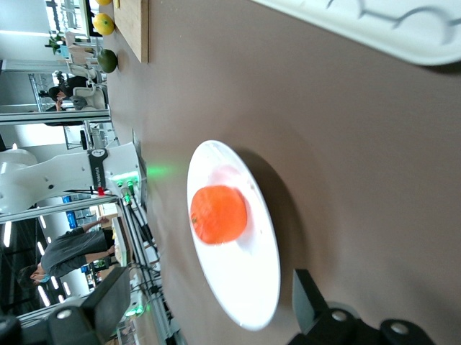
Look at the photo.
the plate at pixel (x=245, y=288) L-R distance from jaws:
2.7 centimetres right.
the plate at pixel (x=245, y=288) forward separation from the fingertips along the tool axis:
15.1 centimetres.
